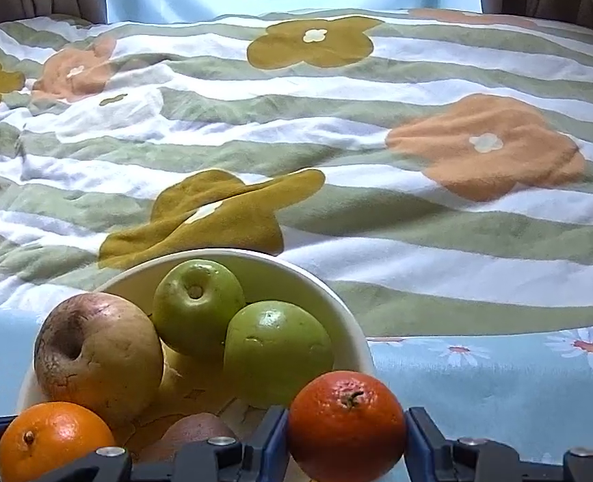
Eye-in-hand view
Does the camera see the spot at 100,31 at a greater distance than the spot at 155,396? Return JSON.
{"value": true}
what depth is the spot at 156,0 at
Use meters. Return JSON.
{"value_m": 1.442}
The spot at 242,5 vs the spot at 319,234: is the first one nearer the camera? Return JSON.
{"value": false}
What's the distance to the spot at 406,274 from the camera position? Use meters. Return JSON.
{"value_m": 0.549}
